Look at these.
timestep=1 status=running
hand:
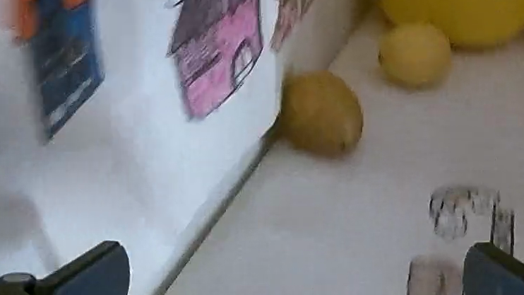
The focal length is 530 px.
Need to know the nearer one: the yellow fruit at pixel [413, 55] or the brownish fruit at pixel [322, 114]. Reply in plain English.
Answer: The brownish fruit, I think.
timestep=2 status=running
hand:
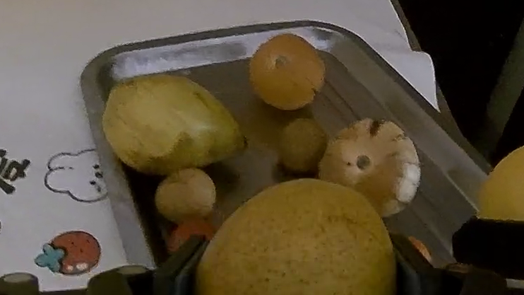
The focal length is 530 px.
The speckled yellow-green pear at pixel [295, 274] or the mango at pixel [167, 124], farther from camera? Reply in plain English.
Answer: Farther: the mango
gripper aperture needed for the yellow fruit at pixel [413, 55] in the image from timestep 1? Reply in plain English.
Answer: It measures about 6.4 centimetres.
